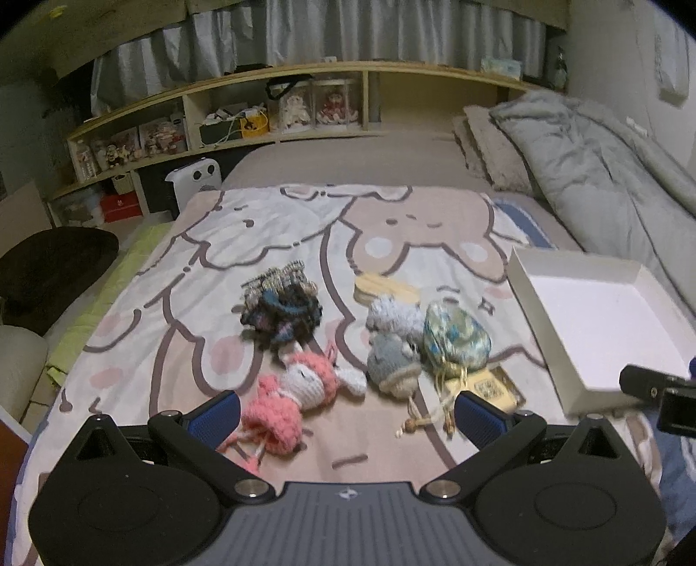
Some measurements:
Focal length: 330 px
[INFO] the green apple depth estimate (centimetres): no green apple in this image
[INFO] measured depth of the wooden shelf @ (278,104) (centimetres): 104.3
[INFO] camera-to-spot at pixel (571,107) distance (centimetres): 72.8
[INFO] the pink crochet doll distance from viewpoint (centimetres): 28.4
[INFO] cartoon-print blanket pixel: (270,243)
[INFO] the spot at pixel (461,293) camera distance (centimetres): 44.5
